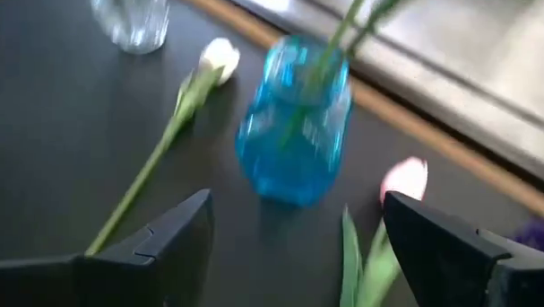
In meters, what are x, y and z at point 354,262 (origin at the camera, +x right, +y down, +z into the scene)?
(0.065, 0.086, 0.225)

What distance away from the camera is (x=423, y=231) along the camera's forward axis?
0.258 ft

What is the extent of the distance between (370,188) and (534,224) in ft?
0.485

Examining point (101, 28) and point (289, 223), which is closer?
point (289, 223)

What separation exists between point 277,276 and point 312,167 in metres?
0.093

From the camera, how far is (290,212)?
9.79 inches

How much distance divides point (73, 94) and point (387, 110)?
1.098 ft

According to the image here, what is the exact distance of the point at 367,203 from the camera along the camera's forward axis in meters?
0.255

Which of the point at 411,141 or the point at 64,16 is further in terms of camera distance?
the point at 64,16

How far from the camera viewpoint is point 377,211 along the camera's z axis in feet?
0.825

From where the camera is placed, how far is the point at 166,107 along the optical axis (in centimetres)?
30.6

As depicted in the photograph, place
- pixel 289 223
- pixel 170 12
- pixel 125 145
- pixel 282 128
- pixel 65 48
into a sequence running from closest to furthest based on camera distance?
pixel 282 128 → pixel 289 223 → pixel 125 145 → pixel 65 48 → pixel 170 12

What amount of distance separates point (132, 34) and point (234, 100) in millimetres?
144

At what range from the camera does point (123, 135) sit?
0.286m

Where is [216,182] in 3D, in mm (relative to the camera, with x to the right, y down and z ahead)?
(-49, 26, 262)

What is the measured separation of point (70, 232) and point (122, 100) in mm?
139

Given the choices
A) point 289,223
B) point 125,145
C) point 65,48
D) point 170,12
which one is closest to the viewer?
point 289,223

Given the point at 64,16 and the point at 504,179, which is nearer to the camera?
the point at 504,179

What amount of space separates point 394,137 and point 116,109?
0.288 meters

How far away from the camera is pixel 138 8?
31.6cm

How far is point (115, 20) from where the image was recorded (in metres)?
0.318

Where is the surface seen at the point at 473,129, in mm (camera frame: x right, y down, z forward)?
(207, -24, 288)

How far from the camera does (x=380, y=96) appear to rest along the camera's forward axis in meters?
0.321
